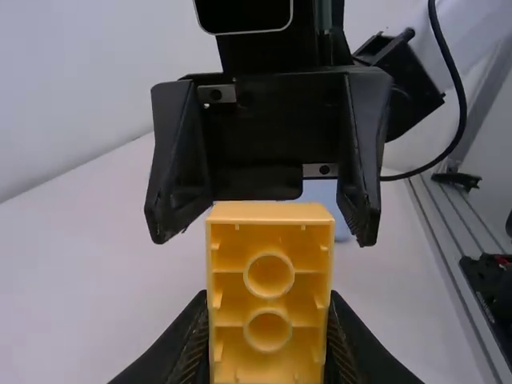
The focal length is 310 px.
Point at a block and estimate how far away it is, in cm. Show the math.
Location: (269, 250)
Edges: (208, 292), (329, 292)
Size in pixels = 329 − 208 = 121 px
True size ≈ 3.1 cm
Distance from the camera = focal length × true size ÷ size in pixels = 310 × 3.1 ÷ 121 = 7.9 cm
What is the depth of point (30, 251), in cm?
38.9
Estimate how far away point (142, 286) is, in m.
0.374
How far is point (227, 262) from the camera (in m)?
0.079
